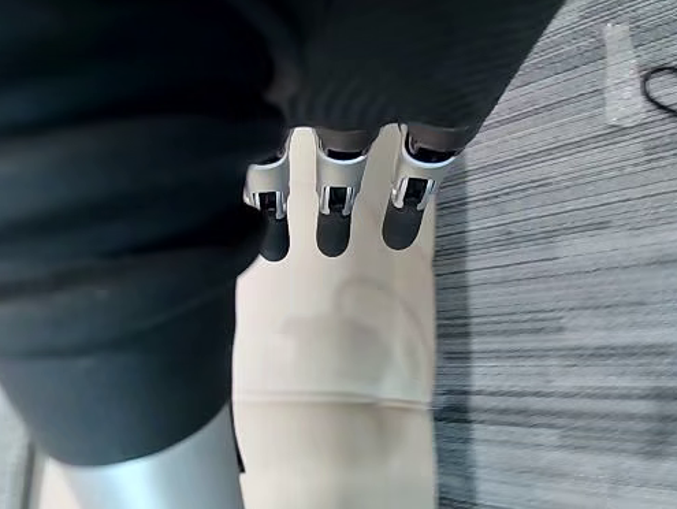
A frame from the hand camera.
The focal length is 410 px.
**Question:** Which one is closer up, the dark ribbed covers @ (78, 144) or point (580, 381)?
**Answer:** the dark ribbed covers @ (78, 144)

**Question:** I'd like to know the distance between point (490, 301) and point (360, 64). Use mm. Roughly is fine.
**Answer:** roughly 573mm

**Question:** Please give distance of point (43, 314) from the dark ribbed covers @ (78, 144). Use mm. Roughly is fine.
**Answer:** roughly 21mm

